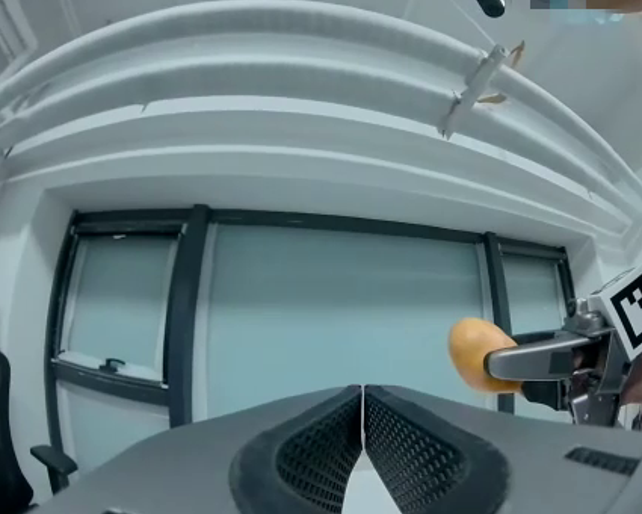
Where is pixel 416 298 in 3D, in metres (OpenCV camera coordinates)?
(0.515, 0.226, 1.153)

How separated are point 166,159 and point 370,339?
129.0 centimetres

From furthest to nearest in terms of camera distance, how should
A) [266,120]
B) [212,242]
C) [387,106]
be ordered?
[212,242] → [266,120] → [387,106]

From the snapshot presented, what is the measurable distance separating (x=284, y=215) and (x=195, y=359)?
0.838 metres

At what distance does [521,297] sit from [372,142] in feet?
4.665

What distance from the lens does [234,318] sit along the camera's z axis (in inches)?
42.55

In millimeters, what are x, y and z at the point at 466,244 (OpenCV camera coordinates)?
(924, -95, 1281)

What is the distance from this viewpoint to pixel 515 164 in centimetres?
95.0

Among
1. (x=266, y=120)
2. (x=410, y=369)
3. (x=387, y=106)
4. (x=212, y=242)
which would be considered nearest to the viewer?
(x=387, y=106)

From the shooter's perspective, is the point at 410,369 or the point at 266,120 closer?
the point at 266,120

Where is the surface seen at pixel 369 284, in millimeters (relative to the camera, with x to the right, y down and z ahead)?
(251, 146, 1164)

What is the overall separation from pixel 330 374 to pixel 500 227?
4.349 ft

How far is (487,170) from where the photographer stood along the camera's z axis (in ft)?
3.294

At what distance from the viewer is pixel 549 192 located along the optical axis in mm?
1029

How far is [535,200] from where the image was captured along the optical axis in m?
1.071

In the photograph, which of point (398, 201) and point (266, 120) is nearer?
point (266, 120)

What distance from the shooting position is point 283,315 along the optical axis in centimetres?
109.6

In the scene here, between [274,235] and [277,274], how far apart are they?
216mm

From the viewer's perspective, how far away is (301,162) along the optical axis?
964 millimetres

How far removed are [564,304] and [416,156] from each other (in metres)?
1.715

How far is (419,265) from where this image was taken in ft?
3.990

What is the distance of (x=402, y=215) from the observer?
1.156 metres

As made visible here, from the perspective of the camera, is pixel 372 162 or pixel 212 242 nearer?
pixel 372 162
